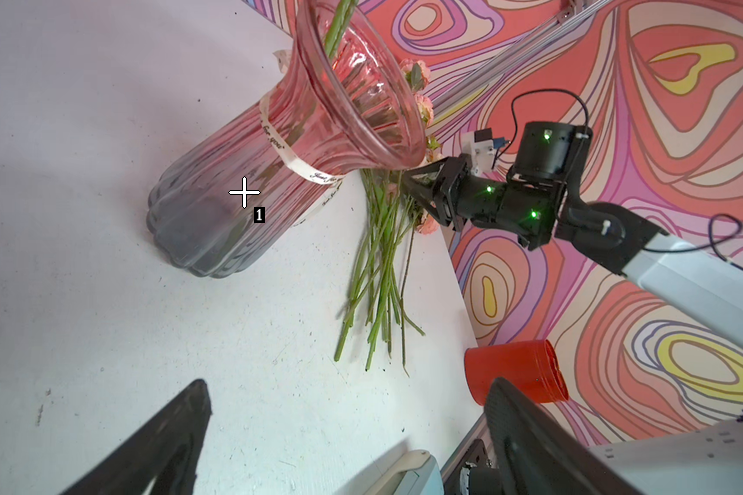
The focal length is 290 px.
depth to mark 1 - 7.4 in.
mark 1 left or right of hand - Left.
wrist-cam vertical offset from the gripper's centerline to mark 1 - 1.0 in up.
